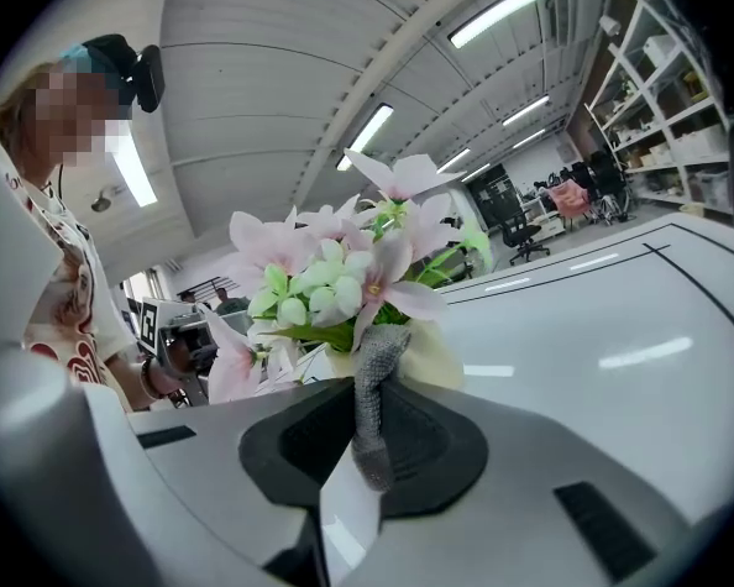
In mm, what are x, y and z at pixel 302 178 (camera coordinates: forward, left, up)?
(2806, 1133, 1984)

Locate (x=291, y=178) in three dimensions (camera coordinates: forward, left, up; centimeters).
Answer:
(267.1, 127.8, 191.1)

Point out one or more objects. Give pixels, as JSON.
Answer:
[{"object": "flower pot", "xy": [440, 354]}, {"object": "cloth", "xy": [368, 398]}]

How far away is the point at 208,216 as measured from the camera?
2306 millimetres

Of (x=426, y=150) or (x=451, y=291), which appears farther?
(x=426, y=150)

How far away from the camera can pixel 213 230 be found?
253.7 cm

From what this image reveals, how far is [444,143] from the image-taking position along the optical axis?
3.465 meters

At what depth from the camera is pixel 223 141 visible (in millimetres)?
1349

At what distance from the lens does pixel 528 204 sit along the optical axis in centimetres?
365.6

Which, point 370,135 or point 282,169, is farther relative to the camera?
point 282,169

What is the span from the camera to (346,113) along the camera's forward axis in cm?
168.7

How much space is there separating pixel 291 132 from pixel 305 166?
2.586 feet

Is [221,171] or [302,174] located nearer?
[221,171]

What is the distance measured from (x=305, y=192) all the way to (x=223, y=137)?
1765 mm

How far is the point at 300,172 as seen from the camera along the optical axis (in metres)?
2.644

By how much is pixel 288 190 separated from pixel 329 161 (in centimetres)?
92.3

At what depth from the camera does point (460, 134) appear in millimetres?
3194

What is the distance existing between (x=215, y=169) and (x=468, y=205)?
19.484 feet
